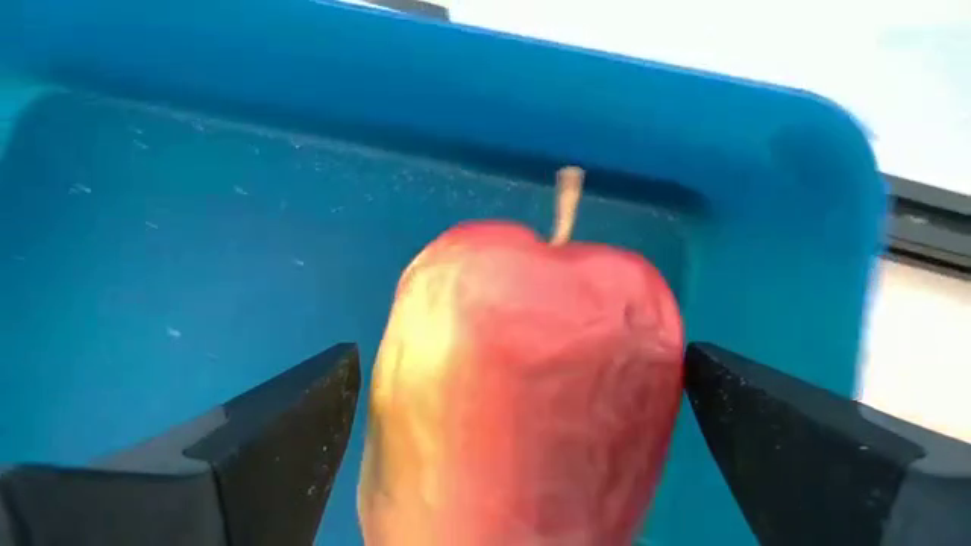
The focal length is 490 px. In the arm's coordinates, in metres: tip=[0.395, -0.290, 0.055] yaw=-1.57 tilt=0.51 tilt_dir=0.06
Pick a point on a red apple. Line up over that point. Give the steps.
Red apple: pixel (524, 379)
Going straight down, the gripper lands at: (529, 359)
Gap right in the picture ≈ -0.002 m
Gap up in the picture ≈ -0.004 m
Picture right, in the arm's axes = (cos(yaw), sin(yaw)) = (cos(-1.57), sin(-1.57)) = (0.001, -1.000)
Picture up, in the arm's axes = (-sin(yaw), cos(yaw)) = (1.000, 0.001)
Move = gap right * picture right + gap up * picture up = -0.002 * (0.001, -1.000) + (-0.004) * (1.000, 0.001) = (-0.004, 0.002) m
Goal = tip + move = (0.395, -0.290) + (-0.004, 0.002) = (0.391, -0.288) m
Distance to move = sqrt((-0.004)^2 + 0.002^2) = 0.004 m
Lined up before moving (within 0.02 m)? 0.004 < 0.02, so yes
